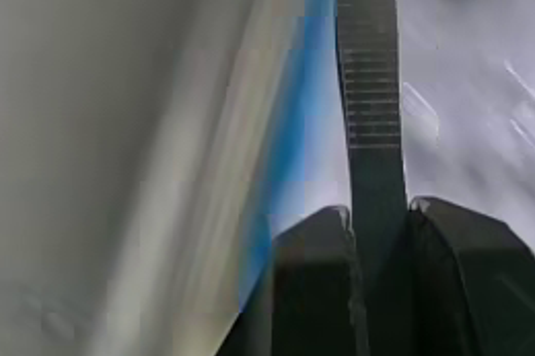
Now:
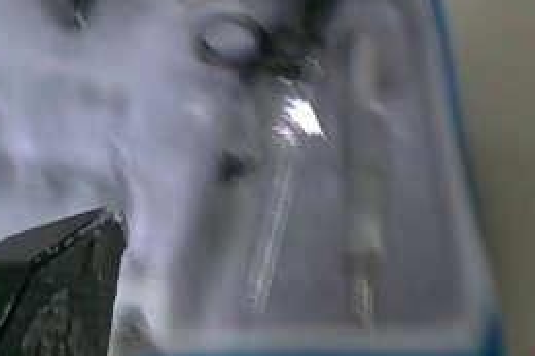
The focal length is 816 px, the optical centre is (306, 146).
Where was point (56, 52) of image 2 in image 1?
[443, 23]
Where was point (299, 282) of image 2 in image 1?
out of view
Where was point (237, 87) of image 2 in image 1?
out of view
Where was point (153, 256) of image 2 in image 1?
out of view
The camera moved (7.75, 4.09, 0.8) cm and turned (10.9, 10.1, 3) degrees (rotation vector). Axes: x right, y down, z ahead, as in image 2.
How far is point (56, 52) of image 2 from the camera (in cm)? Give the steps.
Match in image 1: (443, 23)
Lens distortion: small
Without the rotation = (443, 23) rotated by (-10.9, -10.1, -3) degrees = (294, 177)
Shift in x = 294 - 56 = 238 px
Pixels from centre = 294 - 306 = -12 px
Depth = (focal length * move right - pixels from centre * move ahead) / shift = (816 * 7.75 - (-12) * 0.8) / 238 = (6324 - (-9.6)) / 238 = 6333.6 / 238 = 26.6 cm
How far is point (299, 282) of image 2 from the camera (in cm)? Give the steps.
Match in image 1: out of view, so can't triangulate
Estimated depth ~ 21.2 cm
